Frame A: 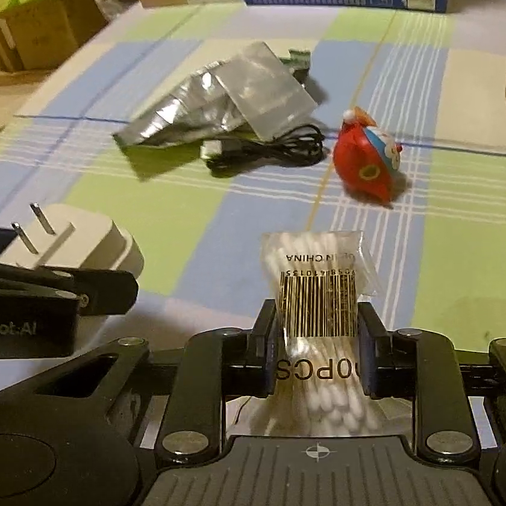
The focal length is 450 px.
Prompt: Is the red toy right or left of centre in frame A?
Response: Right.

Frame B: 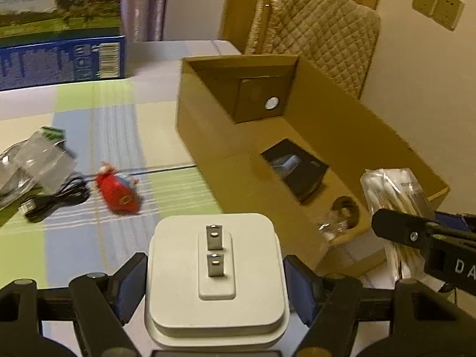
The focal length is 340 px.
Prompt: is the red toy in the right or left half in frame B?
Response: Left.

